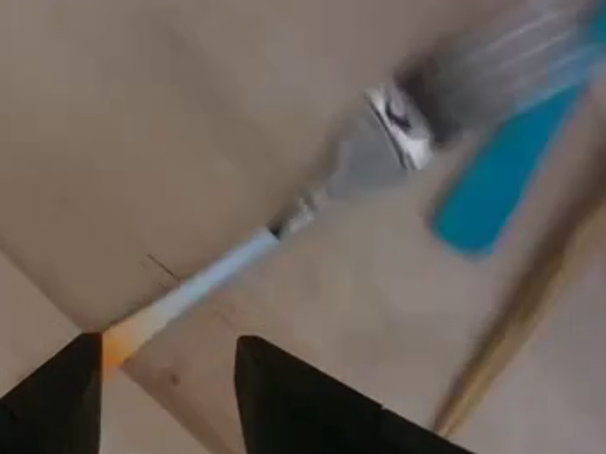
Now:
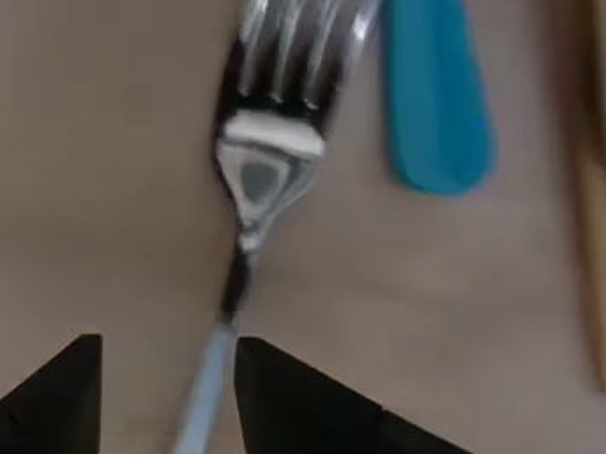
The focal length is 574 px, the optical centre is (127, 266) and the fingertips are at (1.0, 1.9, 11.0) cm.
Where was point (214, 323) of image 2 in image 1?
[254, 233]
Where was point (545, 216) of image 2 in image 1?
[484, 309]
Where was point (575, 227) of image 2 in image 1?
[493, 327]
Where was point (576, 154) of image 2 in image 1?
[528, 284]
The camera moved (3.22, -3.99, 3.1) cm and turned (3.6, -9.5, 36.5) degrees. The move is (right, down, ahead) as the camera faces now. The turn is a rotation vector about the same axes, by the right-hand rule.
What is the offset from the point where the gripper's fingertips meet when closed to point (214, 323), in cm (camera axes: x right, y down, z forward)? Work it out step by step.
Match in image 1: (254, 233)
Lens distortion: small
Corrected for the turn = (254, 233) rotated by (-3.6, 9.5, -36.5) degrees = (315, 164)
Parallax in y = 164 - 323 = -159 px
Pixels from centre = 164 - 266 = -102 px
Depth = (focal length * move down - pixels from centre * move ahead) / parallax = (574 * (-3.99) - (-102) * 3.1) / (-159) = (-2290.26 - (-316.2)) / (-159) = -1974.06 / (-159) = 12.4 cm
Right of the camera = (x - centre x) * depth / focal length = (214 - 127) * 12.4 / 574 = 1.9 cm
Down from the camera = (y - centre y) * depth / focal length = (323 - 266) * 12.4 / 574 = 1.2 cm
From the fingertips = (right, down, depth) - fingertips = (1.9, 1.2, 12.4) - (1.0, 1.9, 11.0) = (0.9, -0.7, 1.4) cm
Would closing now pinch that exact spot? no
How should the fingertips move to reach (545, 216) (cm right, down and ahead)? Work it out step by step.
Match in image 1: (484, 309)
Lens distortion: small
Corrected for the turn = (484, 309) rotated by (-3.6, 9.5, -36.5) degrees = (583, 71)
Parallax in y = 71 - 216 = -145 px
Pixels from centre = 71 - 266 = -195 px
Depth = (focal length * move down - pixels from centre * move ahead) / parallax = (574 * (-3.99) - (-195) * 3.1) / (-145) = (-2290.26 - (-604.5)) / (-145) = -1685.76 / (-145) = 11.6 cm
Right of the camera = (x - centre x) * depth / focal length = (545 - 127) * 11.6 / 574 = 8.4 cm
Down from the camera = (y - centre y) * depth / focal length = (216 - 266) * 11.6 / 574 = -1.0 cm
From the fingertips = (right, down, depth) - fingertips = (8.4, -1.0, 11.6) - (1.0, 1.9, 11.0) = (7.4, -2.9, 0.6) cm
Would closing now pinch that exact spot? no
